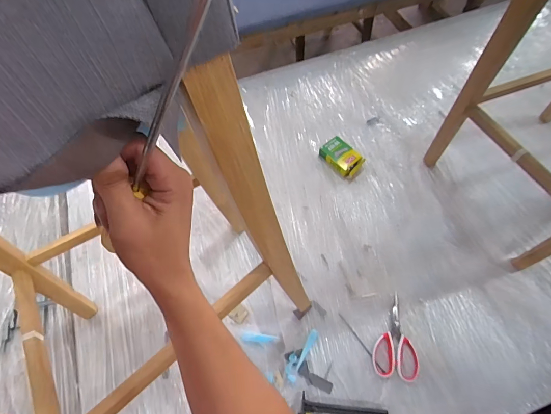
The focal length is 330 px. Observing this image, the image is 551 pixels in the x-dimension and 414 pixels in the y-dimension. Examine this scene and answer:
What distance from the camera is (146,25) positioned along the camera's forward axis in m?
0.211

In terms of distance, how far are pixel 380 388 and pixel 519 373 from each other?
31.3 cm

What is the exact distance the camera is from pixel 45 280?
26.08 inches

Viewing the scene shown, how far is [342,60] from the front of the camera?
3.941 ft

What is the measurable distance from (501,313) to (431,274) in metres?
0.169

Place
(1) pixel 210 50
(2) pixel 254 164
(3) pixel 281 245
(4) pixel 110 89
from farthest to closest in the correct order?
(3) pixel 281 245
(2) pixel 254 164
(1) pixel 210 50
(4) pixel 110 89

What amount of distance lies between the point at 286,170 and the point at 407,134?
0.395 meters

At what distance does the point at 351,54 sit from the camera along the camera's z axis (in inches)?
48.04

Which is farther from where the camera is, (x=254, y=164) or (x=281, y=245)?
(x=281, y=245)

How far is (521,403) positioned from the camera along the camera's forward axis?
2.280 feet

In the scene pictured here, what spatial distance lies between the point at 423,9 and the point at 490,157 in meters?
1.971

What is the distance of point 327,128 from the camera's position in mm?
1059

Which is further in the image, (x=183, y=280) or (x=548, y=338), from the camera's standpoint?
(x=548, y=338)

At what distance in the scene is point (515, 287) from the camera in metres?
0.780

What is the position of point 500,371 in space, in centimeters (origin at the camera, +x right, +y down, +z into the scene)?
(50.1, 36.6, 72.4)

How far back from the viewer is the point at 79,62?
192 mm

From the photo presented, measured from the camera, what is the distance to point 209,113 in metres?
0.289

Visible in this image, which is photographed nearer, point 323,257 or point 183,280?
point 183,280

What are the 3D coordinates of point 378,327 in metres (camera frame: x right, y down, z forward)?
(0.241, 0.281, 0.760)

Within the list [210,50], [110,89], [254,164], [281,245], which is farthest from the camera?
[281,245]

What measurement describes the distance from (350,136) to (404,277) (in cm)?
46.2

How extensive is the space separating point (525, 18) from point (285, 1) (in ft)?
2.714

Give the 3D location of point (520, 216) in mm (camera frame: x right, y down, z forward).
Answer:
(652, 26, 868)
